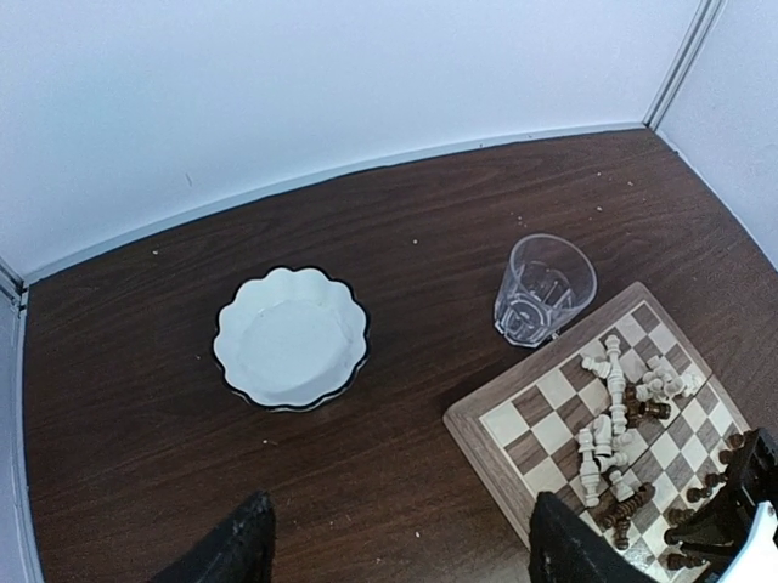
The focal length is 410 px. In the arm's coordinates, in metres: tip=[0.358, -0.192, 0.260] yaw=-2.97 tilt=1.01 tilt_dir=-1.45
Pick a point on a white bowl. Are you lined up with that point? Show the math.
White bowl: pixel (289, 343)
Spot straight below the gripper: (379, 535)
Offset right in the image ≈ -0.089 m
Offset up in the image ≈ 0.168 m
Image right, in the arm's axes = (cos(yaw), sin(yaw)) = (cos(-2.97), sin(-2.97)) = (-0.985, -0.171)
Image up, in the arm's axes = (-sin(yaw), cos(yaw)) = (0.171, -0.985)
Move = offset right * image right + offset up * image up = -0.089 * (-0.985, -0.171) + 0.168 * (0.171, -0.985) = (0.116, -0.150) m
Goal = tip + move = (0.358, -0.192) + (0.116, -0.150) = (0.474, -0.342) m
Distance to move = sqrt(0.116^2 + (-0.150)^2) = 0.190 m
Lined up (within 0.02 m)? 0.190 >= 0.02, so no
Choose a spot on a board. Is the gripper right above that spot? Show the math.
Board: pixel (514, 428)
Spot straight below the gripper: (379, 535)
Offset right in the image ≈ 0.113 m
Offset up in the image ≈ 0.087 m
Image right, in the arm's axes = (cos(yaw), sin(yaw)) = (cos(-2.97), sin(-2.97)) = (-0.985, -0.171)
Image up, in the arm's axes = (-sin(yaw), cos(yaw)) = (0.171, -0.985)
Move = offset right * image right + offset up * image up = 0.113 * (-0.985, -0.171) + 0.087 * (0.171, -0.985) = (-0.096, -0.105) m
Goal = tip + move = (0.358, -0.192) + (-0.096, -0.105) = (0.262, -0.297) m
Distance to move = sqrt((-0.096)^2 + (-0.105)^2) = 0.142 m
Lined up (within 0.02 m)? 0.142 >= 0.02, so no
